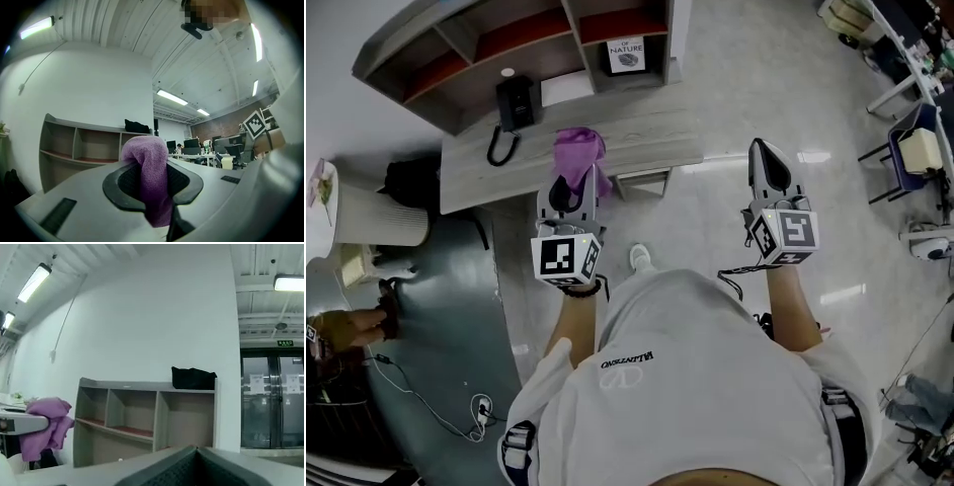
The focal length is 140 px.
**In this picture, how far from the camera is the spot at 245,431, in inches?**
95.3

**Guess how far the shelf at 143,419 is from the lens. Measure in inches.**
30.4

**I need the actual distance from the shelf at 143,419 to the spot at 292,357, not the on-screen one. Measure in inches.**
146.1

**Of the spot at 292,357 and the spot at 279,256, is the latter farther from the camera? Answer yes or no.**
no

**What's the depth of the spot at 137,300 in this frame, in inches?**
44.7

**Along the viewing direction, how far away is the spot at 119,304, in inches?**
49.0

**How far would I have to move to get from the spot at 279,256 to the spot at 269,439 in a straight line, in inches?**
132.3

